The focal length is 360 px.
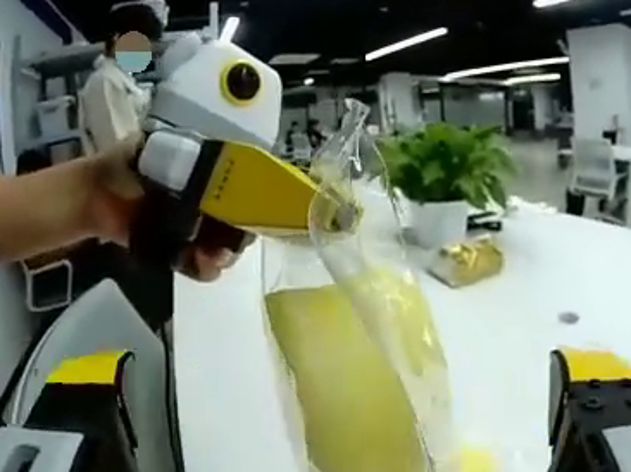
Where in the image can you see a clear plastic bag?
(381,359)

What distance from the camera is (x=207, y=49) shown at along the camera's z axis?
0.613 ft

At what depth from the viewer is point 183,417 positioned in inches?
16.16

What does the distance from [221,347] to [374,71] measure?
530.0 cm

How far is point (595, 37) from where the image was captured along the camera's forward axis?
3364 millimetres

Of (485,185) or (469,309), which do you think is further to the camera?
(485,185)

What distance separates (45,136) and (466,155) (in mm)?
2516

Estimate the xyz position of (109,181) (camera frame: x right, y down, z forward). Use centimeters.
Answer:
(-12.6, -3.0, 19.5)

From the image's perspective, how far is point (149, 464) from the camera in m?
0.31

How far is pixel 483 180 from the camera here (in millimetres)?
792

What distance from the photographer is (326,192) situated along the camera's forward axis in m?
0.09

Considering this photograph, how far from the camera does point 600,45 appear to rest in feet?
10.94

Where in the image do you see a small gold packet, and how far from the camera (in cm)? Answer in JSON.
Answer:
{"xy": [471, 260], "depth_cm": 67.4}

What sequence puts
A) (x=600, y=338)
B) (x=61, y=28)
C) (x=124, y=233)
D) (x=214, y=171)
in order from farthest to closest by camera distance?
(x=61, y=28) > (x=600, y=338) > (x=124, y=233) > (x=214, y=171)

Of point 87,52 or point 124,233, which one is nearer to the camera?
point 124,233

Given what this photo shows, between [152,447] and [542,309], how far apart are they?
0.62m

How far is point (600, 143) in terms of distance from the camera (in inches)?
93.71

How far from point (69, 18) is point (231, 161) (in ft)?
14.03

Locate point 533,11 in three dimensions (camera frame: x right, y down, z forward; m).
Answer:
(2.889, -2.949, 3.525)

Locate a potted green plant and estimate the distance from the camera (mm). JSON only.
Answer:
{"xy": [447, 173], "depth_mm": 784}
